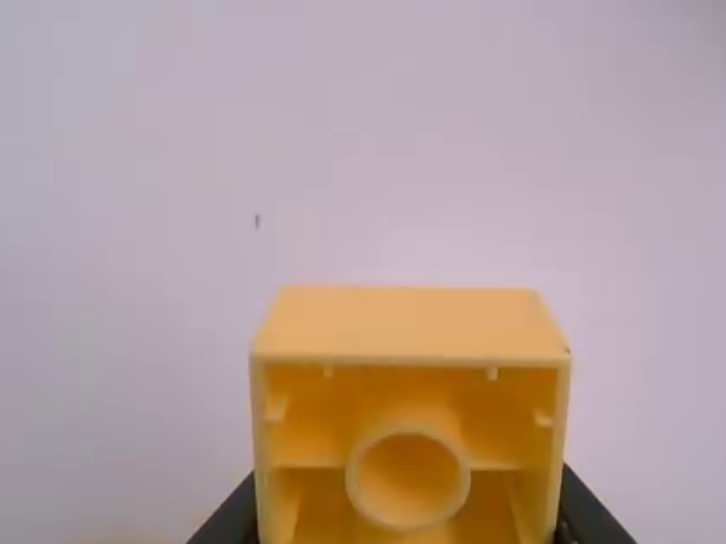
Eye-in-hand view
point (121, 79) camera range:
280 millimeters
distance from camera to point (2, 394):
235 millimeters
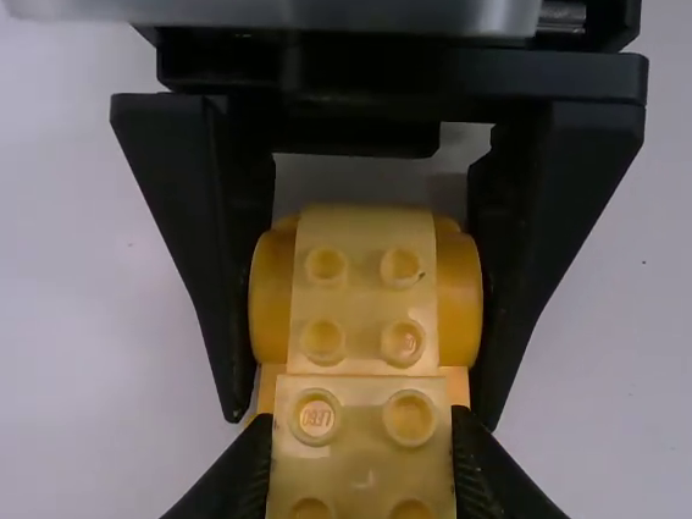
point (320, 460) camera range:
86 millimeters
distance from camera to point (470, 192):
142 millimeters
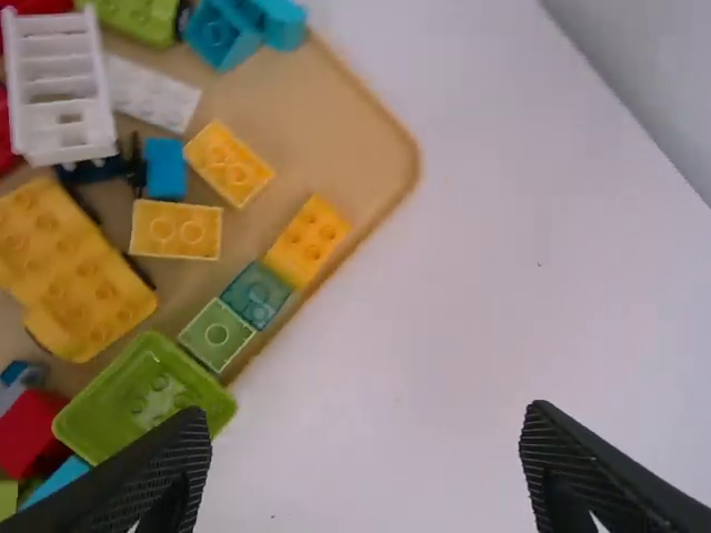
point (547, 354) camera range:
347 millimeters
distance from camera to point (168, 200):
261 millimeters
